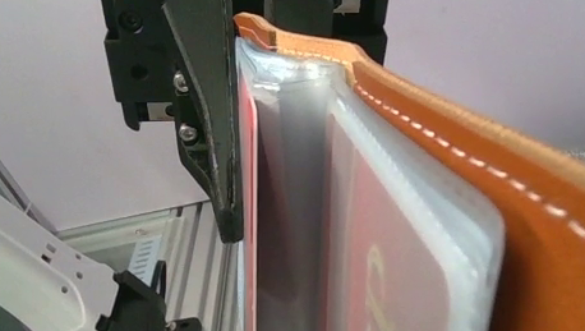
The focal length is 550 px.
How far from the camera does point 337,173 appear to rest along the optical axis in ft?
0.293

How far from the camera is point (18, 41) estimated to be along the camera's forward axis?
2.083 ft

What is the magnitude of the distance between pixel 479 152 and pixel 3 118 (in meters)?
0.748

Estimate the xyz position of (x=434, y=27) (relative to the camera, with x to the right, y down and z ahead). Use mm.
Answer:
(157, -152, 617)

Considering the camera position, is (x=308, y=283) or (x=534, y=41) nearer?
(x=308, y=283)

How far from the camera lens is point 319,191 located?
0.317 ft

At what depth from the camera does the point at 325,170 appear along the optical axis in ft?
0.311

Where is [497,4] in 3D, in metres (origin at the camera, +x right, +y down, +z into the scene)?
(0.220, -0.172, 0.602)

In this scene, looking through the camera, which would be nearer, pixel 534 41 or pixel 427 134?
pixel 427 134

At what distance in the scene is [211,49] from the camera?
0.164 m

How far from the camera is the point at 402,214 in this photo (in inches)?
2.63

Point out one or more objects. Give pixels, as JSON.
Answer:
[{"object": "red card", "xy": [388, 316]}, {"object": "card holder", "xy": [566, 303]}]

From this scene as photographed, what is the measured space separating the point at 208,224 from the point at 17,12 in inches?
13.34

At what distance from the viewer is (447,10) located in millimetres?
606

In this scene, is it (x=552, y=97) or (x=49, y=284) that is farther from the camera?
(x=552, y=97)

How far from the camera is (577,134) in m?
0.695

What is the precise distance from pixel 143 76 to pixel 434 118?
5.93 inches
